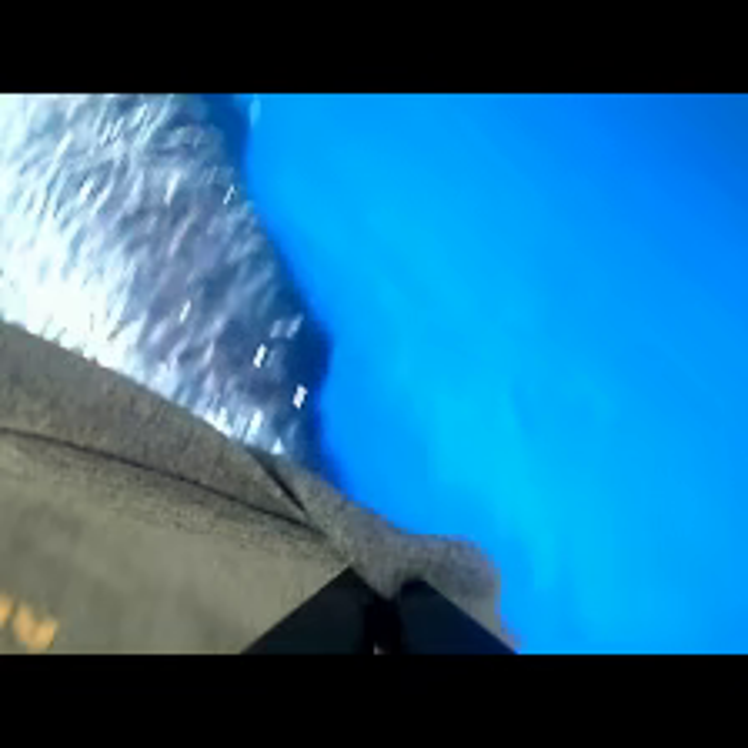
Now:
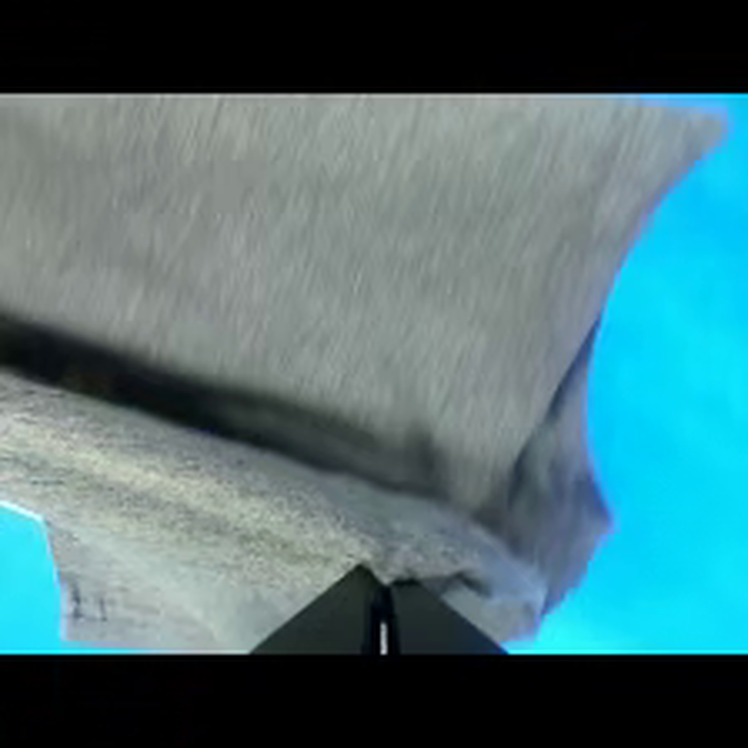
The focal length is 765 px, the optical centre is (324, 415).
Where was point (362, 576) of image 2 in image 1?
on the gripper
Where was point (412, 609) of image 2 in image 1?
on the gripper
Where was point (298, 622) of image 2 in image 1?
on the gripper
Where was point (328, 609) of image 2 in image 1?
on the gripper
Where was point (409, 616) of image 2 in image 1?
on the gripper
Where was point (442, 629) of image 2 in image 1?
on the gripper
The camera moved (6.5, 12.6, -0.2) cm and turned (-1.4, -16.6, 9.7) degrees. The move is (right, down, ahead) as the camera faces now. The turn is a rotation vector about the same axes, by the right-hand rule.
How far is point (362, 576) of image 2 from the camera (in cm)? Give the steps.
Same point in image 1: it moves with the camera, so can't triangulate
Depth ≈ 15.4 cm
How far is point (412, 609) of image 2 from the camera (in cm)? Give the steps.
Same point in image 1: it moves with the camera, so can't triangulate
Depth ≈ 13.4 cm
